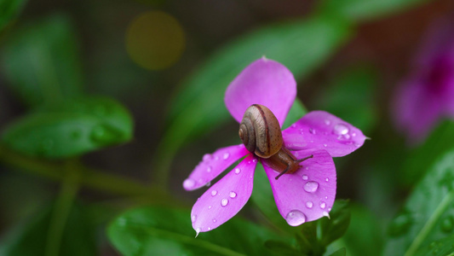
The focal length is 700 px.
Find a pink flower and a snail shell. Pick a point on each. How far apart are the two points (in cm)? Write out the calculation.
Pink flower: at (297, 138), depth ≈ 15.5 cm
Snail shell: at (261, 131), depth ≈ 14.3 cm
Gap in the image plane ≈ 0.9 cm
Depth gap = 15.5 - 14.3 = 1.2 cm
Total distance = √(gap in the image plane² + depth gap²) = √(0.9² + 1.2²) = 1.5 cm
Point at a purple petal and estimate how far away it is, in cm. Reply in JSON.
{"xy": [323, 134], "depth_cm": 15.4}
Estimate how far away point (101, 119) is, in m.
0.196
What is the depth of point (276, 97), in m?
0.160
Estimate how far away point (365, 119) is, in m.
0.227
